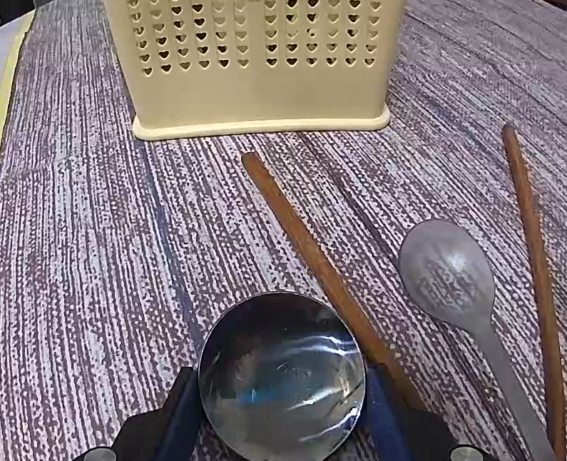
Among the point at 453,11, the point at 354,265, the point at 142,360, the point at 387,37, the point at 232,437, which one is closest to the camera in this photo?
the point at 232,437

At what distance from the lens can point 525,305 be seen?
0.14 meters

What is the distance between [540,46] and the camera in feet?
1.04

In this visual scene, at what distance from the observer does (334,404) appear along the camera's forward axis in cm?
10.5

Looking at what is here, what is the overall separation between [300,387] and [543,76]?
29.9cm

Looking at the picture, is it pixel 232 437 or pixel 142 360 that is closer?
pixel 232 437

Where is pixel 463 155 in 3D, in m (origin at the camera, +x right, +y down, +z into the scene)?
(0.088, -0.038, 0.200)

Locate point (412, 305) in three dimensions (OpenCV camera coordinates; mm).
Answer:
(44, 25, 143)

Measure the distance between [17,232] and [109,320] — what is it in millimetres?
73

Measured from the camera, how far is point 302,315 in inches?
4.54

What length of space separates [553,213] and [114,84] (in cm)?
25.9

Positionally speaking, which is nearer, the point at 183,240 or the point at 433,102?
the point at 183,240

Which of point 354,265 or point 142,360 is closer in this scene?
point 142,360

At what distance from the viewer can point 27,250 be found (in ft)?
0.53

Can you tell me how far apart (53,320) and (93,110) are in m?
0.14

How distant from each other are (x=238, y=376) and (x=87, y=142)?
0.16 meters

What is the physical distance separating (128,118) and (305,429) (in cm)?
18.9

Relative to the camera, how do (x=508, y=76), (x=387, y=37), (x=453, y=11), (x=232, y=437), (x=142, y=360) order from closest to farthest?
(x=232, y=437)
(x=142, y=360)
(x=387, y=37)
(x=508, y=76)
(x=453, y=11)

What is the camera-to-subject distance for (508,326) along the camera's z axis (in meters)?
0.14

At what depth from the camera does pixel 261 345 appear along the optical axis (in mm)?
110

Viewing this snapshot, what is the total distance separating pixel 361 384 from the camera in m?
0.11

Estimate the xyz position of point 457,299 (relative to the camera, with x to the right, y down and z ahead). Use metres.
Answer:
(0.057, 0.022, 0.135)

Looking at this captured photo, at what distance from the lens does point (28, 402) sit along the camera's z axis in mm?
117
